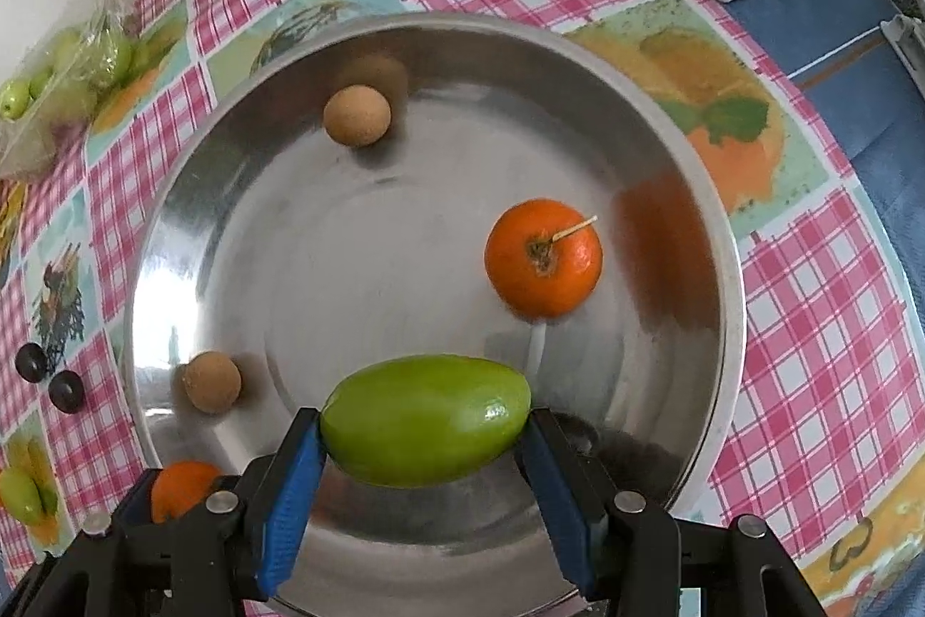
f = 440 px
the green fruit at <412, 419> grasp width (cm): 3.5
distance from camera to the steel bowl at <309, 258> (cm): 17.9
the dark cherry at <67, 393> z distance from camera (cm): 20.3
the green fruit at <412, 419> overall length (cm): 5.6
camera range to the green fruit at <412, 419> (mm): 107
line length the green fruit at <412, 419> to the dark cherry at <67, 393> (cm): 23.9
